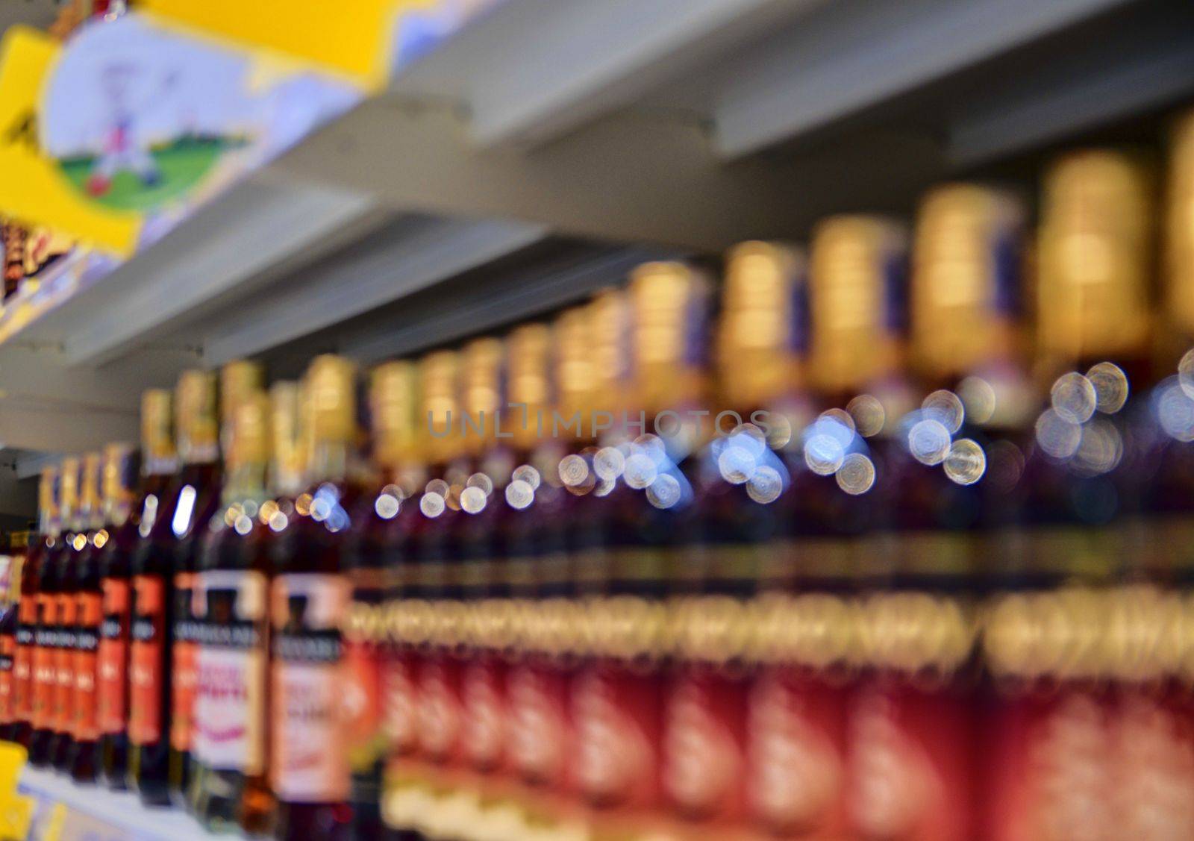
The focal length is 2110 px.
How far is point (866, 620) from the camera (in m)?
0.892
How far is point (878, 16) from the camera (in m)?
1.048
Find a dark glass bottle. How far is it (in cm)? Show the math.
Position in the image: (153, 612)
Endpoints: (146, 801), (160, 393)
Size in the image = √((160 - 146)² + (801 - 393)²) = 408 px
Physical size ≈ 28.8 cm
Distance = focal length · physical size / size in the image = 2110 · 28.8 / 408 = 148.9 cm
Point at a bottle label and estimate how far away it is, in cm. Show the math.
Position in the image: (308, 689)
Endpoints: (308, 574), (308, 801)
Size in the image = 801 - 574 = 227 px
Physical size ≈ 13.2 cm
Distance = focal length · physical size / size in the image = 2110 · 13.2 / 227 = 122.7 cm
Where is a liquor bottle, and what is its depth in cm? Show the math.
Position in the image: (190, 538)
Endpoints: (172, 795), (208, 373)
Size in the image = √((208 - 172)² + (795 - 373)²) = 424 px
Physical size ≈ 30.3 cm
Distance = focal length · physical size / size in the image = 2110 · 30.3 / 424 = 150.8 cm
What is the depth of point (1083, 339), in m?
0.881
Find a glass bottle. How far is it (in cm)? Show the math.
Position in the image: (117, 604)
Endpoints: (110, 783), (142, 411)
Size in the image = √((142 - 110)² + (783 - 411)²) = 373 px
Physical size ≈ 27.6 cm
Distance = focal length · physical size / size in the image = 2110 · 27.6 / 373 = 156.1 cm
